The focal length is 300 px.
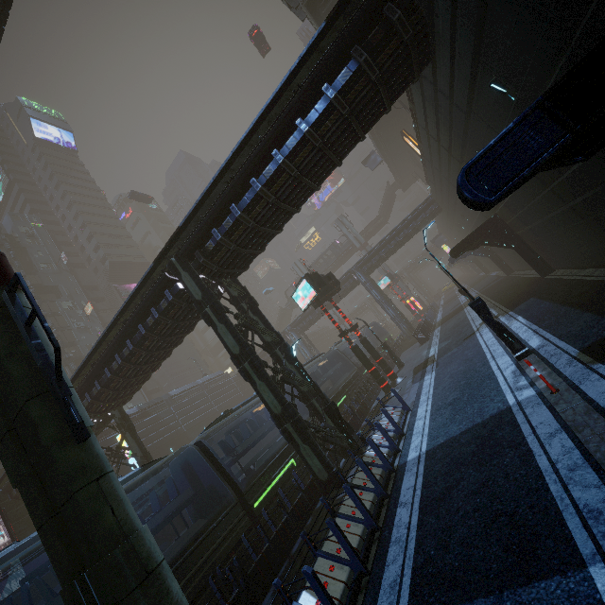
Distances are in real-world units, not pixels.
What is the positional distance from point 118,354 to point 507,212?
75.9ft

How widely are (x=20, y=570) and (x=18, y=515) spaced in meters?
3.69

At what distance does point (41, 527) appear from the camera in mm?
5645

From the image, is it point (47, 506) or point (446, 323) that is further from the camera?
point (446, 323)

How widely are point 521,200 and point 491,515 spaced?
46.9 feet

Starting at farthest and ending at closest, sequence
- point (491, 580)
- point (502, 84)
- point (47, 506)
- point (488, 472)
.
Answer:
point (502, 84)
point (488, 472)
point (47, 506)
point (491, 580)

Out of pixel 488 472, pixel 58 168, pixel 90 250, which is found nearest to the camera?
pixel 488 472

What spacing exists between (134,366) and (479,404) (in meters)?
16.3

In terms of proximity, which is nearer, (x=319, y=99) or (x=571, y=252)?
(x=319, y=99)

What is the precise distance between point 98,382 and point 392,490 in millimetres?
16611

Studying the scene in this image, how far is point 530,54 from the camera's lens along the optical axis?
7.42 meters

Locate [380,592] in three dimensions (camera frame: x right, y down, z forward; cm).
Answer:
(146, 544, 568)

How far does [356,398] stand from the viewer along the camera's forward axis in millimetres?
20609

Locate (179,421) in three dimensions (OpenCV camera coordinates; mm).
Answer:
(-15624, 15026, 38312)

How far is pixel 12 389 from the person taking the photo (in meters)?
5.54

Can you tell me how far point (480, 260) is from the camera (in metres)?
46.7

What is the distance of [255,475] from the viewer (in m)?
15.4

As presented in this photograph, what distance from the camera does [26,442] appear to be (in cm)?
549

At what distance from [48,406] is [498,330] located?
1254 centimetres

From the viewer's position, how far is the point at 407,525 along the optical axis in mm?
6852

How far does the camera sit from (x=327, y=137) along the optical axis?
11016 millimetres

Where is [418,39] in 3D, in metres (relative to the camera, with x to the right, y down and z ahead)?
(3.70, -8.40, 9.66)

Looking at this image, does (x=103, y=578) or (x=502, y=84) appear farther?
(x=502, y=84)
